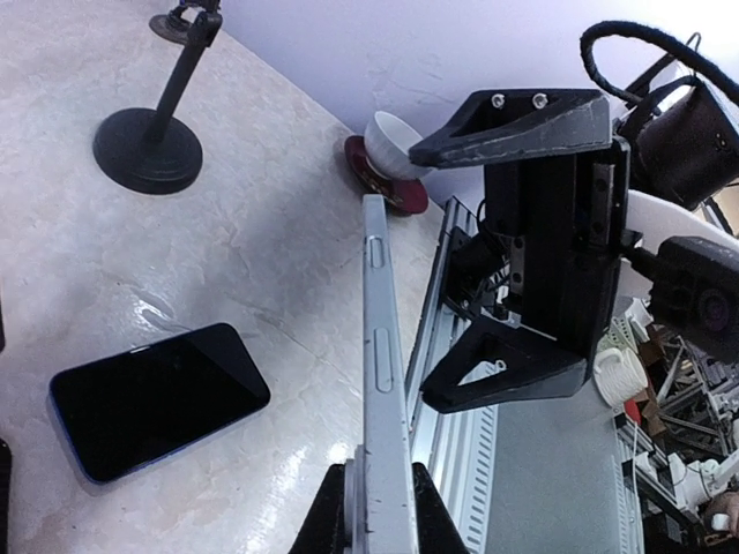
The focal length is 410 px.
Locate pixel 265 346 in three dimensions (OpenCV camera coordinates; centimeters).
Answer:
(-8.3, 5.4, 31.1)

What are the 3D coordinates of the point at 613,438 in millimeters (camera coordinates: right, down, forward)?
(459, 303, 636)

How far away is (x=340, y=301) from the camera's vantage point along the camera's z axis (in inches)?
15.68

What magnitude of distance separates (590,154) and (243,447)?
0.870 feet

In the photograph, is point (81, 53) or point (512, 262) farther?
point (81, 53)

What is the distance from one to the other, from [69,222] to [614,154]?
0.349 meters

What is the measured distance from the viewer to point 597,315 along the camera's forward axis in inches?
6.66

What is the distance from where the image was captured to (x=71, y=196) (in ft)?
0.859

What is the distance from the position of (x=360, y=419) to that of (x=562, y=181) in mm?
251

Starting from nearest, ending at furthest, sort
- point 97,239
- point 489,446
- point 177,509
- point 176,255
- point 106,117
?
point 177,509, point 97,239, point 176,255, point 106,117, point 489,446

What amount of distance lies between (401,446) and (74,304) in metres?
0.261

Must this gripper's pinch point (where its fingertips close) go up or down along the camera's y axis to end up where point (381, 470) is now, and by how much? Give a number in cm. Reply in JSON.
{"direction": "up", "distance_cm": 2.1}

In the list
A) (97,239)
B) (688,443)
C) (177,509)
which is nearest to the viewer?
(177,509)

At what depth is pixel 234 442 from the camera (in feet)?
0.818

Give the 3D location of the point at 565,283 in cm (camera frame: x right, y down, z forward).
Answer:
(9.3, 0.3, 18.0)

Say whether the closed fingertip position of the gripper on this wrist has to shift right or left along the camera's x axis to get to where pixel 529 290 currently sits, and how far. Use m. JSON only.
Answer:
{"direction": "right", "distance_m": 0.081}

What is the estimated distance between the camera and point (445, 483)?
1.109 feet

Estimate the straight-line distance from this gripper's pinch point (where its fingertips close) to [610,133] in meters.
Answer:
0.142

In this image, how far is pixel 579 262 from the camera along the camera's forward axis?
6.68 inches

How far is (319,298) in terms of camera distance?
1.256 ft

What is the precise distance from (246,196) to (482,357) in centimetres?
29.7

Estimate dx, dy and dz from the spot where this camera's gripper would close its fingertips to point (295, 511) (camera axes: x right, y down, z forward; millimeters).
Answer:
(-53, 109, 150)

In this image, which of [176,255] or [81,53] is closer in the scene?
[176,255]

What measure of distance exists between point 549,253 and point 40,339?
29.8cm

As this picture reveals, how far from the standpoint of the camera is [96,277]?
0.246m

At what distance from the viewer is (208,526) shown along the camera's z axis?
0.664ft

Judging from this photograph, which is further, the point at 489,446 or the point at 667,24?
the point at 667,24
